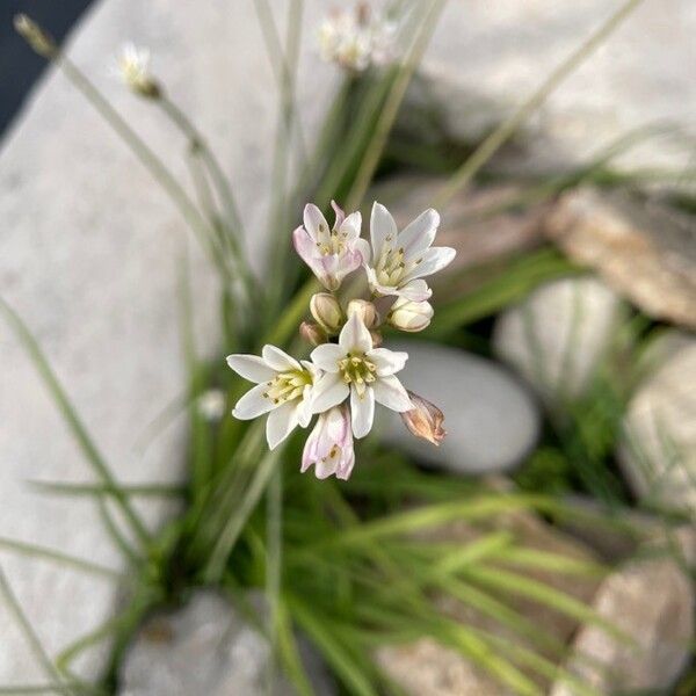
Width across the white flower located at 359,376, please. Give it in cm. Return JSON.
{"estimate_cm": 1.6}
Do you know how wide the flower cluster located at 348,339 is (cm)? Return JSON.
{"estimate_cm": 3.7}
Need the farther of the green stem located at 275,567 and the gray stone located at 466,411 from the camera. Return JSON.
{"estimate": "gray stone"}
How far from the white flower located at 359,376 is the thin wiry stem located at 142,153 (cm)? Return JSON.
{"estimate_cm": 16.3}
